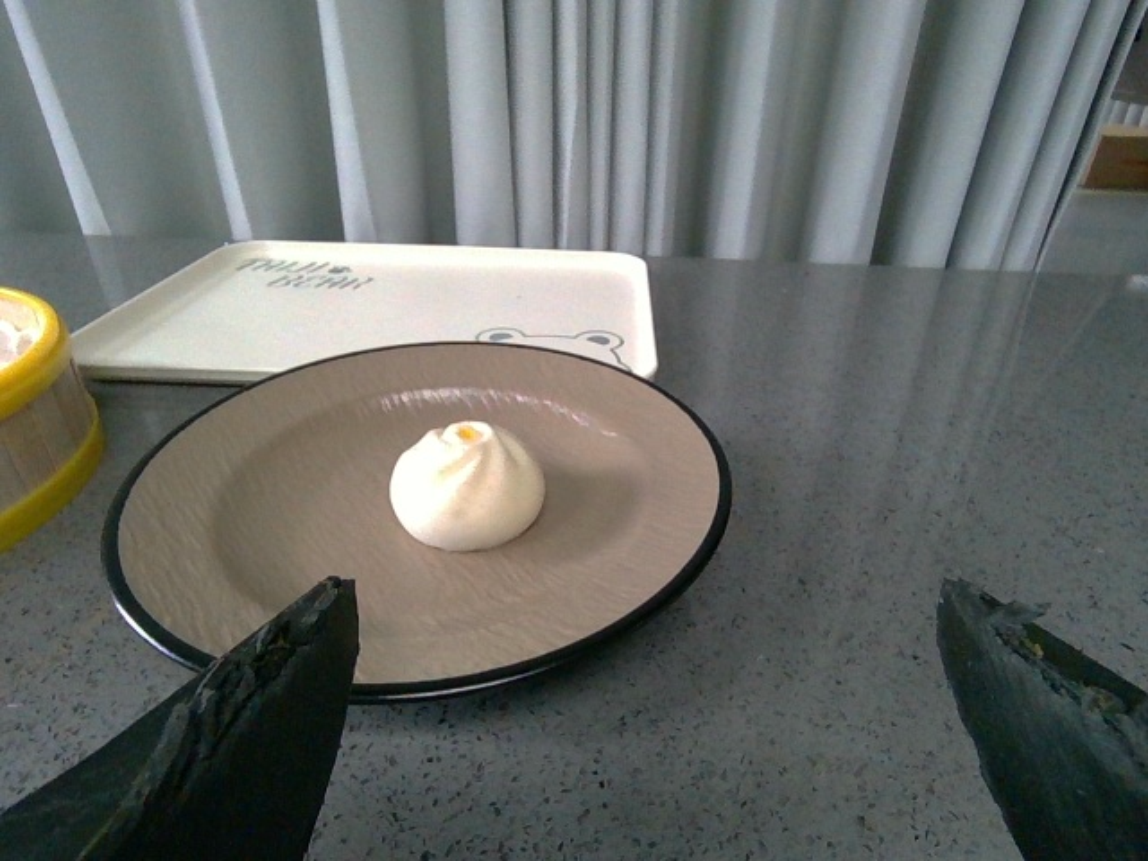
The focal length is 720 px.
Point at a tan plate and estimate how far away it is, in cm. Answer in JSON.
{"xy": [260, 501], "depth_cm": 27.9}
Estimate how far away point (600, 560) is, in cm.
24.9
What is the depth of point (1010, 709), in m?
0.08
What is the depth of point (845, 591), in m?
0.28
